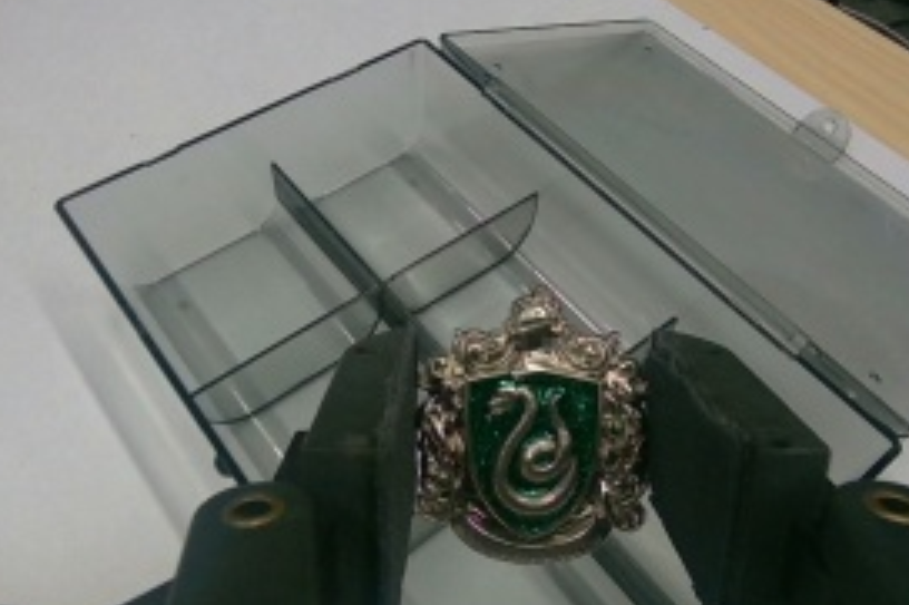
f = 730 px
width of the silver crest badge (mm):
27
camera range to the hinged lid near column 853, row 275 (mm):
242
